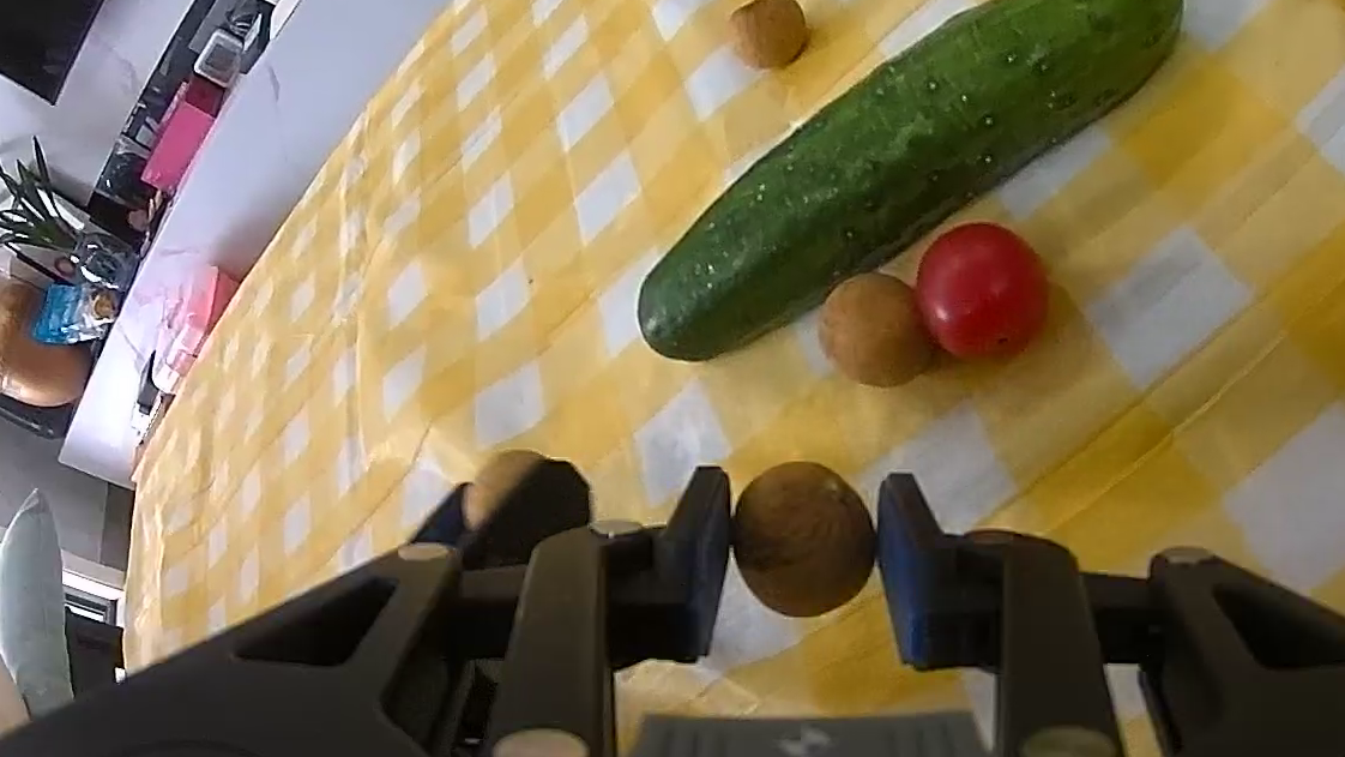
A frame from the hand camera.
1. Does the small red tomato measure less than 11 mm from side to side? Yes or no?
no
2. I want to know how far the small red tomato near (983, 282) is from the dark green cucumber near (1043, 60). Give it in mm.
49
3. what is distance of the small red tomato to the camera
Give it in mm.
181
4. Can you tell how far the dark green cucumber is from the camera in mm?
184
